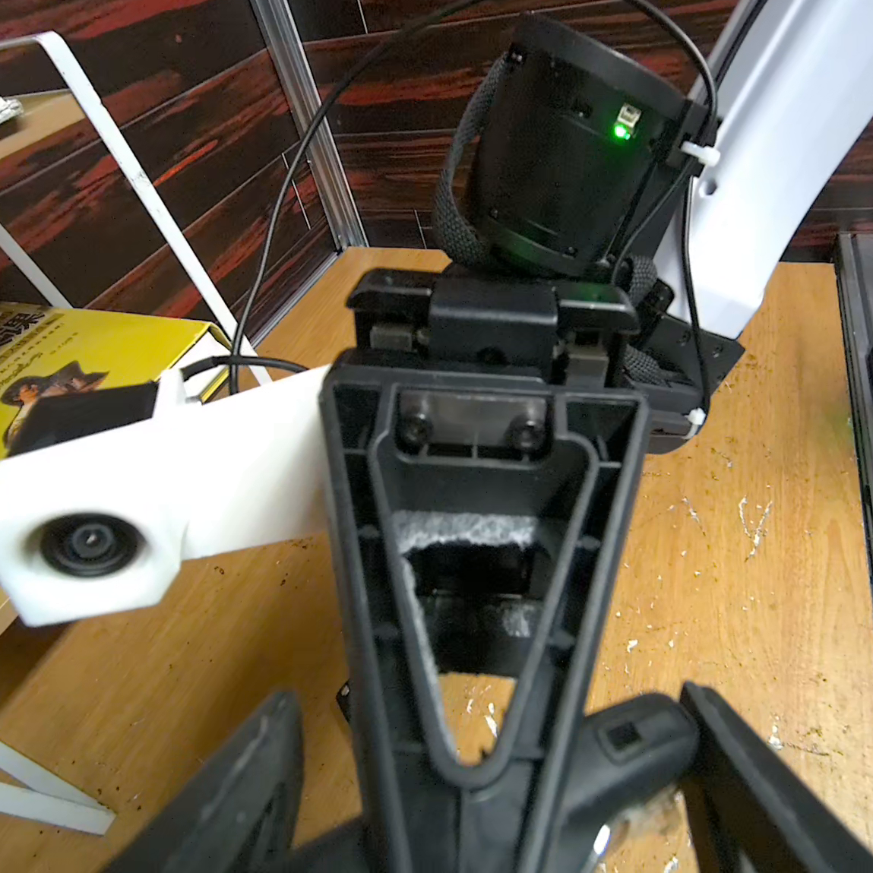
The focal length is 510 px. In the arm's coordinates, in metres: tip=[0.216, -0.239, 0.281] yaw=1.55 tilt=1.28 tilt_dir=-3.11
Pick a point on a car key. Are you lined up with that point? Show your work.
Car key: pixel (625, 738)
Going straight down, the gripper lands at: (482, 711)
Gap right in the picture ≈ 0.024 m
Gap up in the picture ≈ -0.008 m
Picture right, in the arm's axes = (cos(yaw), sin(yaw)) = (cos(1.55), sin(1.55)) = (0.021, 1.000)
Picture up, in the arm's axes = (-sin(yaw), cos(yaw)) = (-1.000, 0.021)
Move = gap right * picture right + gap up * picture up = 0.024 * (0.021, 1.000) + (-0.008) * (-1.000, 0.021) = (0.009, 0.024) m
Target = tip + move = (0.216, -0.239) + (0.009, 0.024) = (0.225, -0.215) m
Distance to move = sqrt(0.009^2 + 0.024^2) = 0.026 m
Lined up (within 0.02 m)? 0.026 >= 0.02, so no
